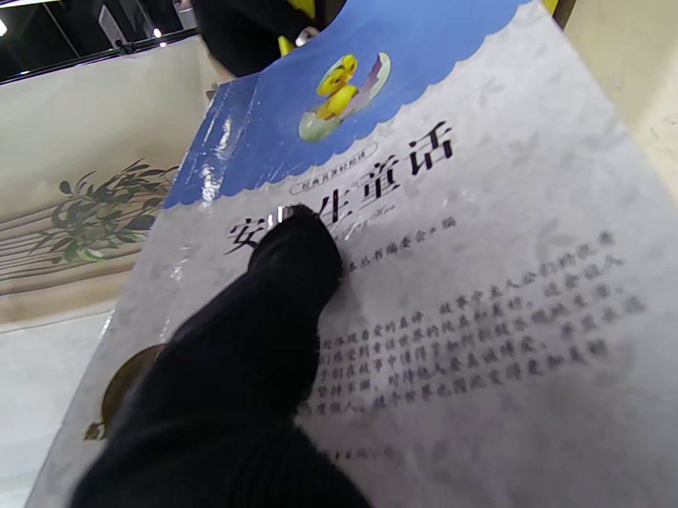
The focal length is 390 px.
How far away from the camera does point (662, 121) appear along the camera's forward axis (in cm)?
22.4

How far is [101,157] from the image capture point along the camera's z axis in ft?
3.10

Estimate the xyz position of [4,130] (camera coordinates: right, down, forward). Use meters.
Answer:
(-0.874, -0.322, 1.056)

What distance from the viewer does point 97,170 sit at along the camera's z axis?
0.92m

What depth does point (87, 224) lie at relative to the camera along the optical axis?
32.40 inches

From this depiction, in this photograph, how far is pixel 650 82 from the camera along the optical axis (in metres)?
0.23

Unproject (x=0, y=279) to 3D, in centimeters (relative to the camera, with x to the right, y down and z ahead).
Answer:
(-64.9, 5.0, 77.0)

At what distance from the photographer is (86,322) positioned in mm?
678

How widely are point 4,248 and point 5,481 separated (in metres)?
0.48

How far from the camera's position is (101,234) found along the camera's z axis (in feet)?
2.62

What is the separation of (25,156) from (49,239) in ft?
1.08

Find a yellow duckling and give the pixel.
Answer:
(340,88)

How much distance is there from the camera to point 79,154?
963mm

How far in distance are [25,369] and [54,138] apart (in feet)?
2.08
